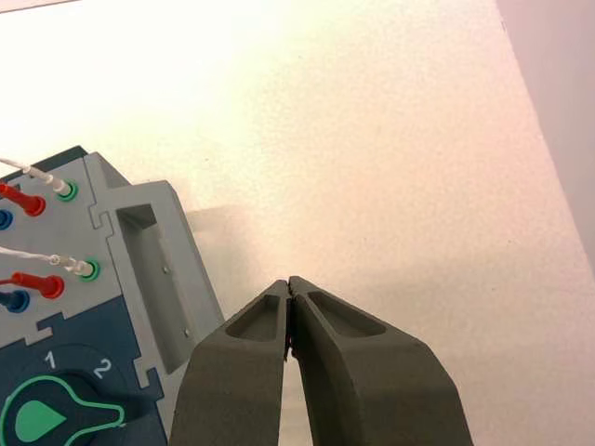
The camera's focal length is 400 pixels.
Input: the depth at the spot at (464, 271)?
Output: 31 centimeters.
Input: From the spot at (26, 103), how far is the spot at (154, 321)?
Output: Roughly 30 centimeters in a straight line.
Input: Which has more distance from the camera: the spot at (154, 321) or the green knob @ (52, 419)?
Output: Probably the spot at (154, 321).
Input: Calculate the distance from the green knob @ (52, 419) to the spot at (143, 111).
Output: Close to 27 centimeters.
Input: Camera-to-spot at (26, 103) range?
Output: The spot at (26, 103) sits about 37 centimeters away.
